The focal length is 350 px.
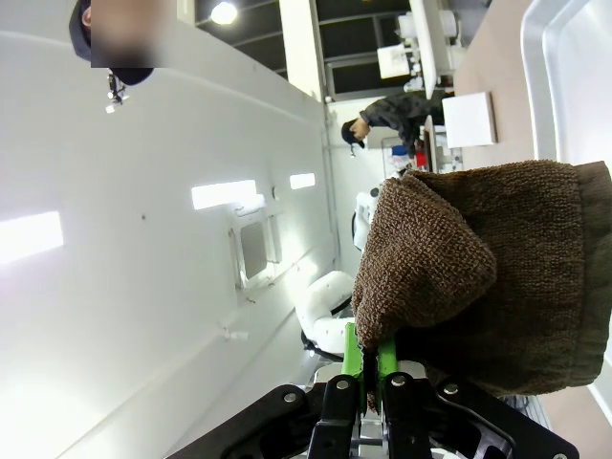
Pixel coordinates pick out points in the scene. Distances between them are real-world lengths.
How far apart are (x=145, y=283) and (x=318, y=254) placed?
335.9 cm

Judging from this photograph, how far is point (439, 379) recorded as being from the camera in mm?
101

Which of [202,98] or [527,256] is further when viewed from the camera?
[202,98]

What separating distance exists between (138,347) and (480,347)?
2.17m

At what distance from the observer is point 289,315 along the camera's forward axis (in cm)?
402.7

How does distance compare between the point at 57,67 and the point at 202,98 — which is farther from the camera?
the point at 202,98

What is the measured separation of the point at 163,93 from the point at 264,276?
2022 mm

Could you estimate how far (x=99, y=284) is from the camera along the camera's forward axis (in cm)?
168.9

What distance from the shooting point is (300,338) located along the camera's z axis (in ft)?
13.95

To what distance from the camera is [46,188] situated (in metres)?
1.37

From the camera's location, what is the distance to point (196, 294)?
249.7 cm

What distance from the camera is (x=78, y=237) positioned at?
157.1cm

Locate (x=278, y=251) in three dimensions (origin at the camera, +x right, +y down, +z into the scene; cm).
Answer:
(-24.8, 13.5, 388.6)

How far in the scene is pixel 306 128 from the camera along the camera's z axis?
16.538 ft

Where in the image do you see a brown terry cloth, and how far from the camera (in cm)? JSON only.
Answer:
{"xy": [478, 286], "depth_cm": 10.8}

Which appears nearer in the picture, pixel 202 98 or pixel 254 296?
pixel 202 98

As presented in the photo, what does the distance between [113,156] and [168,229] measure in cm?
65.6

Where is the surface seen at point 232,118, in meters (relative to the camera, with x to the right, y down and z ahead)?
(-0.646, -1.155, 3.134)
